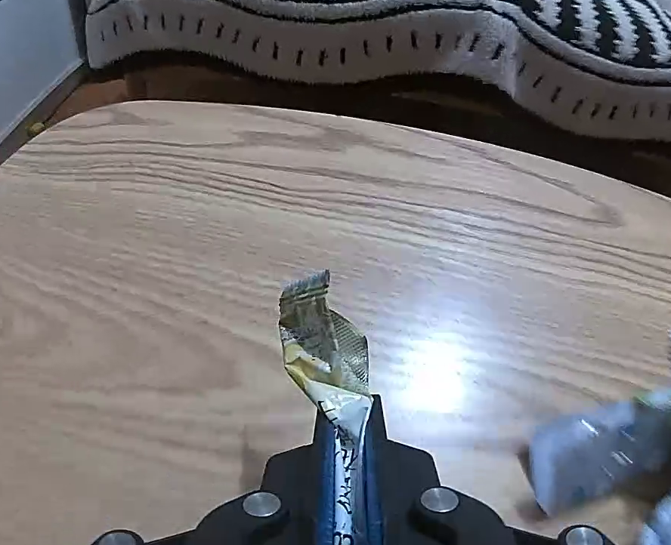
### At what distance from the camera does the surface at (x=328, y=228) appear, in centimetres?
23.8 centimetres

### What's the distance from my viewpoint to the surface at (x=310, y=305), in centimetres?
14.7 centimetres

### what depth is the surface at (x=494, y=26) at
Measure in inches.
20.4 inches

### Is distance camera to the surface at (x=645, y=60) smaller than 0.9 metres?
yes

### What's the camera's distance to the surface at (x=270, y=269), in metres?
0.219 metres

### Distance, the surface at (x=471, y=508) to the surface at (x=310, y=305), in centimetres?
9.0 centimetres

